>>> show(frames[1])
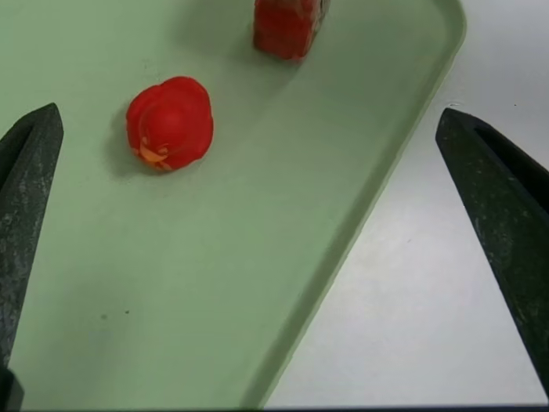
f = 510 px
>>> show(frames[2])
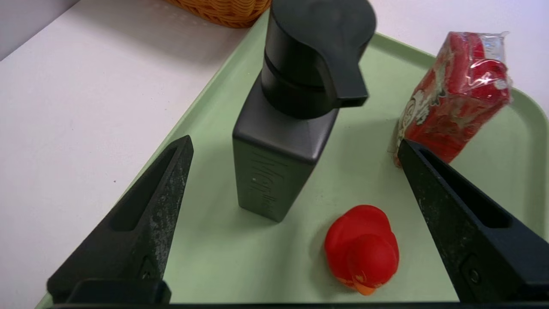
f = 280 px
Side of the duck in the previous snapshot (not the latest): left.
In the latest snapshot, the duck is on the right.
